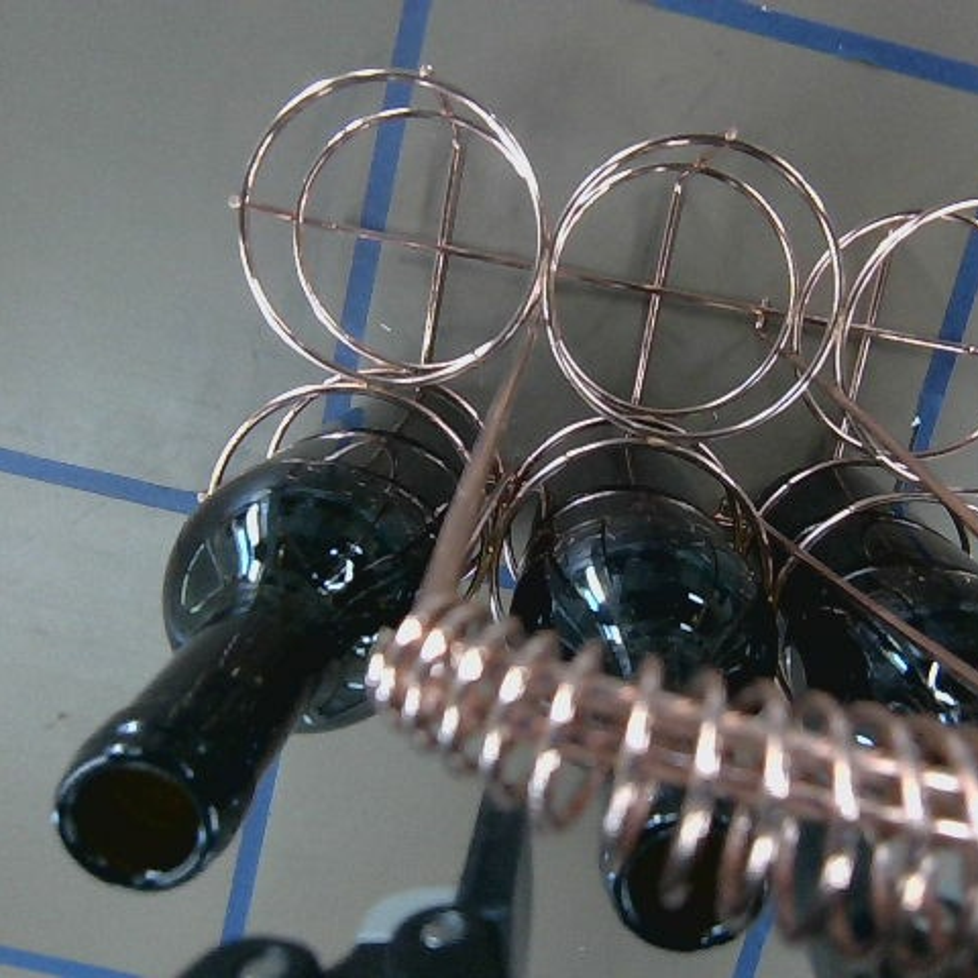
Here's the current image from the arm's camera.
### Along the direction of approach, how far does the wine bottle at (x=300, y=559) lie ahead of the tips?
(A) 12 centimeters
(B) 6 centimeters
B

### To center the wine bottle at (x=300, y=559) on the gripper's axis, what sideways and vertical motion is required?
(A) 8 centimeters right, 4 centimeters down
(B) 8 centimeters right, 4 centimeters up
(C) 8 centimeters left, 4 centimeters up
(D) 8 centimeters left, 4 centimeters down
C

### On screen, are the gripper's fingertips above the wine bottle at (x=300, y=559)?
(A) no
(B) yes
A

